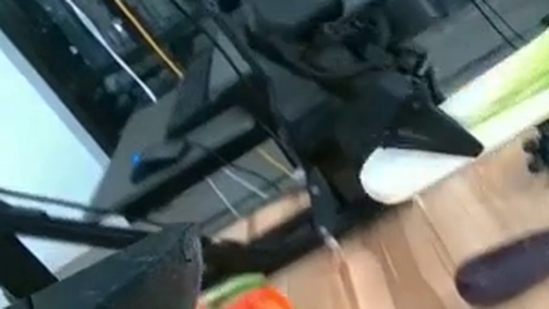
Query: Give me the range from the camera to point (358, 208).
Result: 67.8cm.
Query: I'd like the distance from the camera to point (398, 28).
Result: 45.8cm.
Query: What is the direct line distance between point (424, 254) and point (299, 19)?
Result: 28.0cm.
Query: depth of point (98, 70)
Result: 375.4cm.
Query: What's farther from the viewpoint: point (424, 254) or point (299, 19)?
Result: Point (424, 254).
Query: What is the depth value of point (450, 72)?
Result: 307.1cm.
Query: How far into the scene is point (185, 157), counting from the camera?
Result: 106.8cm.
